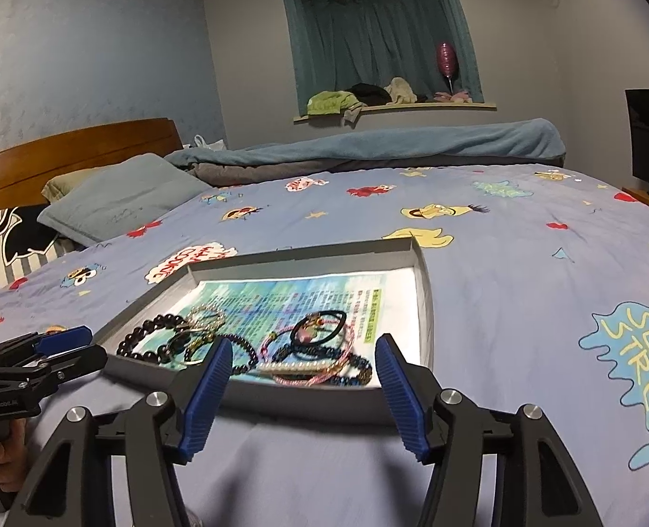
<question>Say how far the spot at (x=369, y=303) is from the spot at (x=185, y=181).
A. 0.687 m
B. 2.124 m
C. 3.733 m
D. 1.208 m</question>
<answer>D.</answer>
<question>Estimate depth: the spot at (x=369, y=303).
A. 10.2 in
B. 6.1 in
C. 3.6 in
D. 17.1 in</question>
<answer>A.</answer>
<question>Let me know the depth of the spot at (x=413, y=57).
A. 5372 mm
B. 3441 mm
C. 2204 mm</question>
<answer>C.</answer>
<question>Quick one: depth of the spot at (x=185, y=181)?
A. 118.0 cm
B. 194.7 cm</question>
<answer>A.</answer>
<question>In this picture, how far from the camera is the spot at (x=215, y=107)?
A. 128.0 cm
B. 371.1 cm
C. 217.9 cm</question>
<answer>C.</answer>
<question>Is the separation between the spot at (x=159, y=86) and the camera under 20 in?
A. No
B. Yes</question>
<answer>A.</answer>
